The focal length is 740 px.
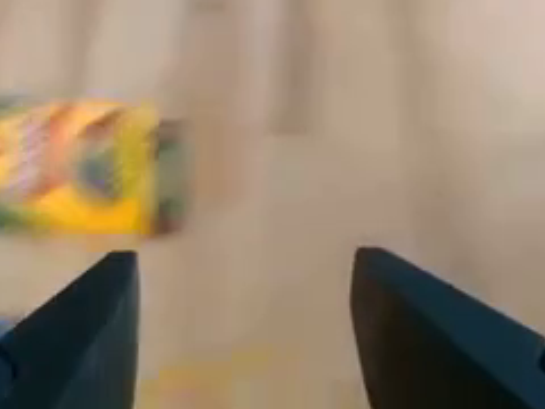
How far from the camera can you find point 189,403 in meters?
0.302

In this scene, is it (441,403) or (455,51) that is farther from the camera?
(455,51)

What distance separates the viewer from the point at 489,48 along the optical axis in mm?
481

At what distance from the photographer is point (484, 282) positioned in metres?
0.372

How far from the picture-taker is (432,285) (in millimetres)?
96

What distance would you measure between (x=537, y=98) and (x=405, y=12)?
0.097 metres

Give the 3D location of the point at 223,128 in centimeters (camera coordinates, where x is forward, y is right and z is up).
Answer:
(39.2, -2.7, 4.0)

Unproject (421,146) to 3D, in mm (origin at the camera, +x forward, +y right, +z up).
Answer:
(417, 80, 32)

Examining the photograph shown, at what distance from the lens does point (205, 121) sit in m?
0.392

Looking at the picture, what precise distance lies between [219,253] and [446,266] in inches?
4.41

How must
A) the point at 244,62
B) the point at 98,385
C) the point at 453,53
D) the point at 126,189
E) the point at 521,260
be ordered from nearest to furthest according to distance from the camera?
1. the point at 98,385
2. the point at 126,189
3. the point at 521,260
4. the point at 244,62
5. the point at 453,53

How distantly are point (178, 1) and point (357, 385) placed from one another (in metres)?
0.251

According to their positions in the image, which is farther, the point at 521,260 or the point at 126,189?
the point at 521,260

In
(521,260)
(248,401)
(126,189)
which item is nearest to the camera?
(248,401)

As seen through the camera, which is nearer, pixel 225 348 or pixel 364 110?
pixel 225 348

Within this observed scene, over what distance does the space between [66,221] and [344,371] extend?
0.140m

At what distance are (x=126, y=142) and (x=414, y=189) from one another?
15.1 centimetres

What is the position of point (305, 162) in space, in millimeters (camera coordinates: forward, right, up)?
(391, 16, 22)

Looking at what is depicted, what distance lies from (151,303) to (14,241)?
0.221 ft

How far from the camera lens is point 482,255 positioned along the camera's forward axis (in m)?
0.382

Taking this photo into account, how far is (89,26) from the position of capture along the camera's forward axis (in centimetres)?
41.5

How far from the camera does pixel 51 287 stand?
0.316 meters

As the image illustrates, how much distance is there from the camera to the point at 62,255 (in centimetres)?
32.6
